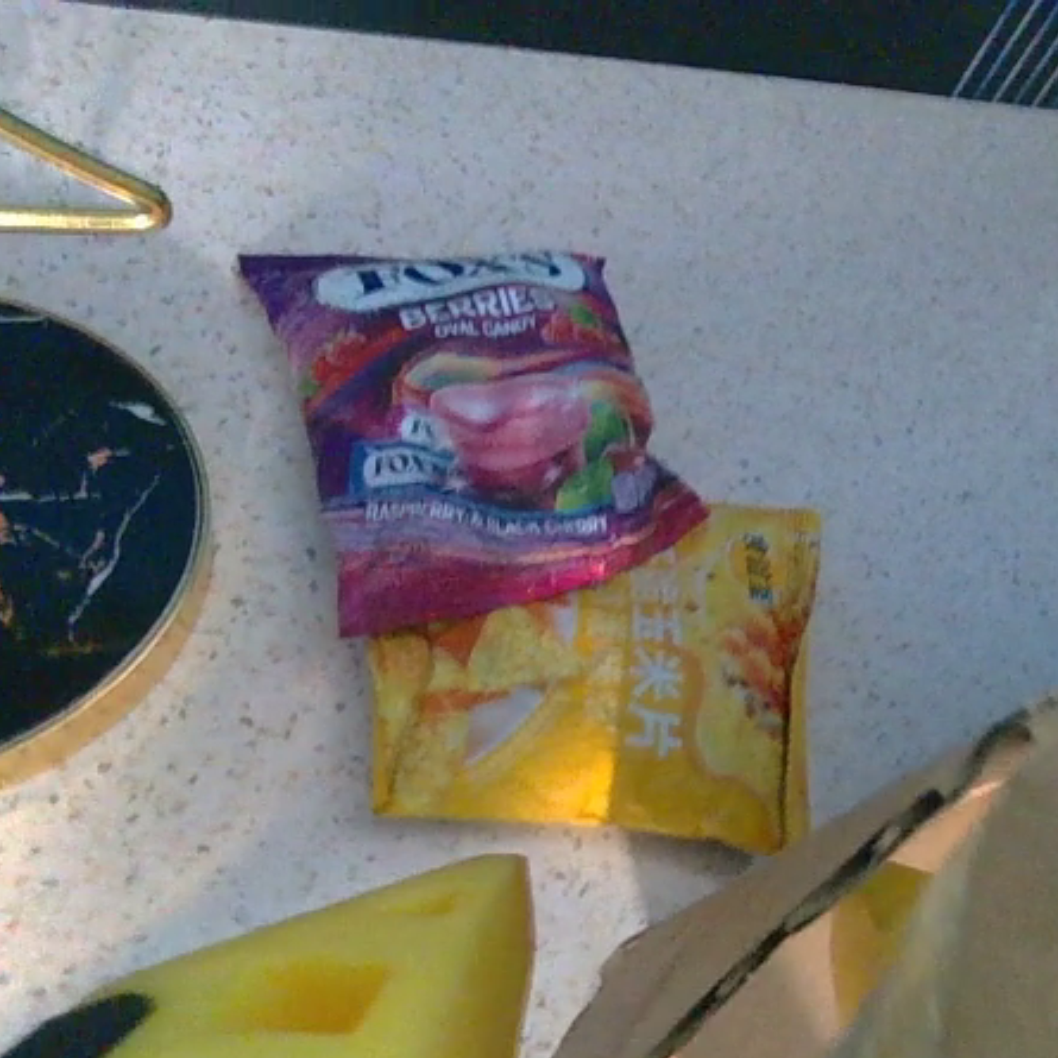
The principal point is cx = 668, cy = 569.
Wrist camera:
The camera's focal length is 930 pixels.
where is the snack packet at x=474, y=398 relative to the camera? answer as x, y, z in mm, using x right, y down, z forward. (-62, -55, 297)
